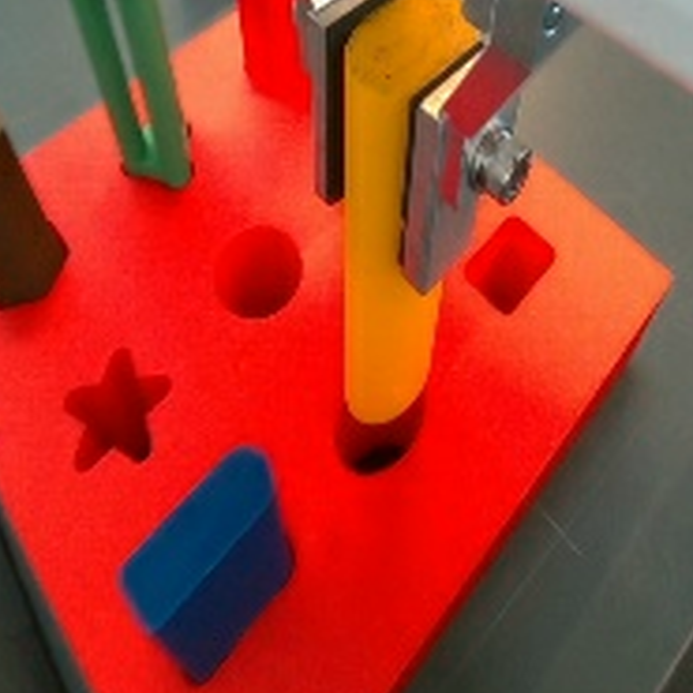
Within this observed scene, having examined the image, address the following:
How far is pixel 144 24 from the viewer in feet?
0.679

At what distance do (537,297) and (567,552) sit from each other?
0.258 ft

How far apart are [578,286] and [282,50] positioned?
150 millimetres

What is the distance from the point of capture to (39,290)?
0.751 ft

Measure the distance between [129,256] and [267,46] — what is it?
9.4 cm

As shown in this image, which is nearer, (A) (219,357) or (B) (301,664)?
(B) (301,664)

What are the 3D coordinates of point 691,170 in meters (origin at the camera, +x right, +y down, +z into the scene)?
(0.195, -0.075, 0.327)

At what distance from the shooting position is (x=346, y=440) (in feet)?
0.730

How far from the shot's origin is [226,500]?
0.466 ft

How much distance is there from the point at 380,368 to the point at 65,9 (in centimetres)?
34.4

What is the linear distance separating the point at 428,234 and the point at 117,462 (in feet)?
0.427

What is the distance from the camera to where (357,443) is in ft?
0.774

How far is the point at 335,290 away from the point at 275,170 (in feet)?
0.186

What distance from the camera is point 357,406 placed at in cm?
19.3

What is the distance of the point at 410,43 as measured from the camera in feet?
0.416

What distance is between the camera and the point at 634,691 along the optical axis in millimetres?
215

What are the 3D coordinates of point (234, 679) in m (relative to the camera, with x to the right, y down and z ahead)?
(-0.033, 0.073, 0.173)

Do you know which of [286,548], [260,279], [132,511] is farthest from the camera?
[260,279]

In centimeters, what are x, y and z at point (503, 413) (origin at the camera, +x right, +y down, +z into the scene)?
(5.6, 1.8, 20.8)

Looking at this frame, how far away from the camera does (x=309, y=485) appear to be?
0.198 meters

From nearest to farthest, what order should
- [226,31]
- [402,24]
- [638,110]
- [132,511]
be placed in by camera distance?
[402,24]
[132,511]
[226,31]
[638,110]

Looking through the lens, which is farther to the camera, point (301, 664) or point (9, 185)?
point (9, 185)
